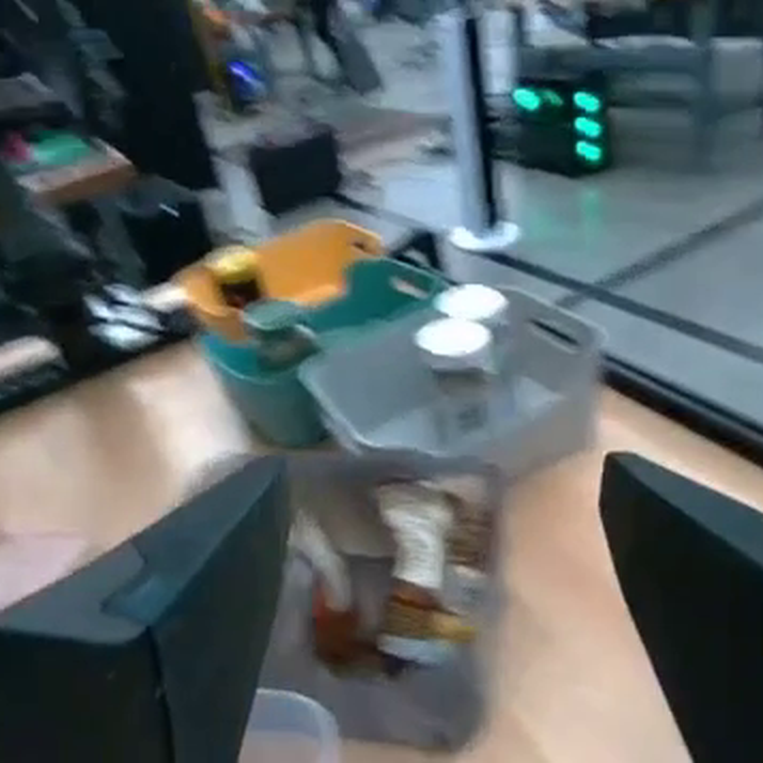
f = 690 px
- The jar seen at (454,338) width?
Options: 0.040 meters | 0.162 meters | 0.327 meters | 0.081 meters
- 0.040 meters
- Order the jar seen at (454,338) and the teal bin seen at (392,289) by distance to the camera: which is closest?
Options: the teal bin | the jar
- the jar
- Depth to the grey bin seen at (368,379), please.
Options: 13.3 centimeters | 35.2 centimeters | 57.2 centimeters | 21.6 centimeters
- 57.2 centimeters
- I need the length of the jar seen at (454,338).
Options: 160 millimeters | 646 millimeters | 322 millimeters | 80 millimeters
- 80 millimeters
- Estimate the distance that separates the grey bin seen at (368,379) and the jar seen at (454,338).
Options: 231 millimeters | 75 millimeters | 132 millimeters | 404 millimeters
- 132 millimeters
